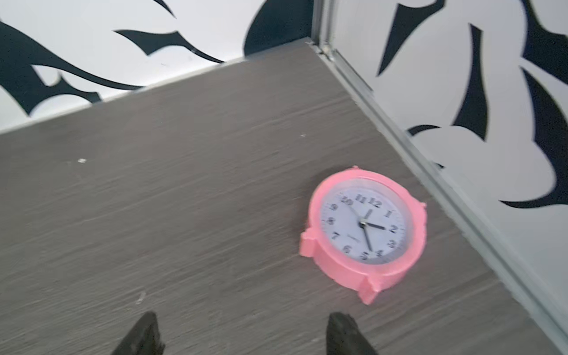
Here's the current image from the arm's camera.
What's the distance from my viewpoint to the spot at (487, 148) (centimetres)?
Close to 36.0 cm.

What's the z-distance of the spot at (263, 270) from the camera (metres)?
I'd estimate 0.307 m.

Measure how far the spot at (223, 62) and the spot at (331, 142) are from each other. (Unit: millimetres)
Close to 255 mm.

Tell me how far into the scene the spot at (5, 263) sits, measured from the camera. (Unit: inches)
Somewhere near 12.2 in.

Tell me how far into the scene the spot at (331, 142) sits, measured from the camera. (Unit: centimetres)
Its depth is about 39.8 cm.

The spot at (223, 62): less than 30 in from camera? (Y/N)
Y

